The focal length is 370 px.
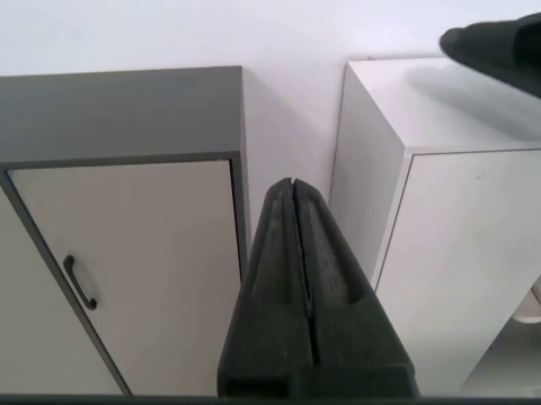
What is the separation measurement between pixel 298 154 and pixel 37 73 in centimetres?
49.0

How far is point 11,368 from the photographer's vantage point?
2.311 ft

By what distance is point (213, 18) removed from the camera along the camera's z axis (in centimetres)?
60.7

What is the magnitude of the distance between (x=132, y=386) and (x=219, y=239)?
1.570ft

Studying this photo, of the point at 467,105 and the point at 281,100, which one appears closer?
the point at 467,105

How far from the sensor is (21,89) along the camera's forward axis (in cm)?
58.5

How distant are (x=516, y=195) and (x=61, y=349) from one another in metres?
0.764

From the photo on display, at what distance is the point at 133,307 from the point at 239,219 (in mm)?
255

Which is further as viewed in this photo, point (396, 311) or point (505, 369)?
point (505, 369)

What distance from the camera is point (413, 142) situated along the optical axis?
436 millimetres

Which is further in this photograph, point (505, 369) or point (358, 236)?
point (505, 369)

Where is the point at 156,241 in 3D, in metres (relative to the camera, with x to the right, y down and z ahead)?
(-0.153, 0.052, 0.496)

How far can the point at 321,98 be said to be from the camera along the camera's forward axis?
702 mm

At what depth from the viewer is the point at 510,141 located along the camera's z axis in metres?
0.435

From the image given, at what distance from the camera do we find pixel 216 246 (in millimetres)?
508

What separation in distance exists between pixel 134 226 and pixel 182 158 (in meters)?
0.123

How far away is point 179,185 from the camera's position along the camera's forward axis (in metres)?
0.441

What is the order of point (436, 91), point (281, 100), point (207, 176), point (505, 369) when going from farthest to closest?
point (505, 369)
point (281, 100)
point (436, 91)
point (207, 176)

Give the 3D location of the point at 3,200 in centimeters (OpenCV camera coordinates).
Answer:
(-32.3, -0.2, 44.7)

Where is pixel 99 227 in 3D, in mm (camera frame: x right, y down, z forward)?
(-220, 33, 479)

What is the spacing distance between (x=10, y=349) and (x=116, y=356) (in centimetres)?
18.5

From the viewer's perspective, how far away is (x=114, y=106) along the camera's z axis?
52.4cm

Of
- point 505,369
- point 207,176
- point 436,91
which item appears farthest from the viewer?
point 505,369
